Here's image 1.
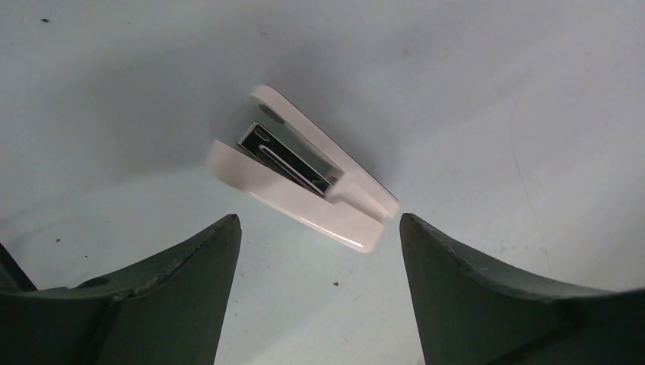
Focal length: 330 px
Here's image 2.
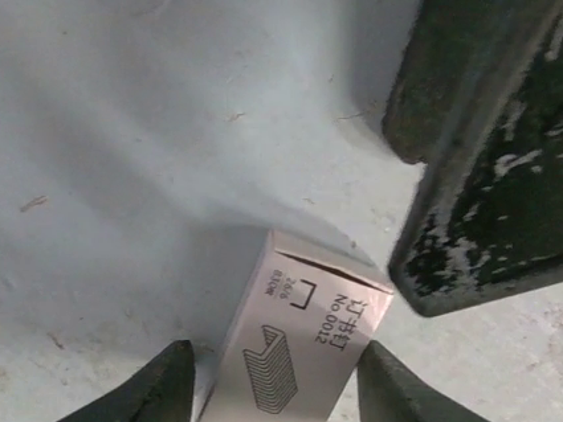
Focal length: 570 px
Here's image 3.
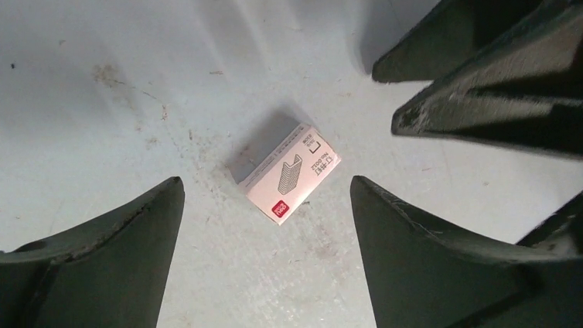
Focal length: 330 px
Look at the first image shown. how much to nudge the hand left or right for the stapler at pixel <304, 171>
left by 9mm
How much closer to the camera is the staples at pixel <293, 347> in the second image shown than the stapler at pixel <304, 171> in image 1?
48mm
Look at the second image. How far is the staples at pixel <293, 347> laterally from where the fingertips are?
right by 5mm
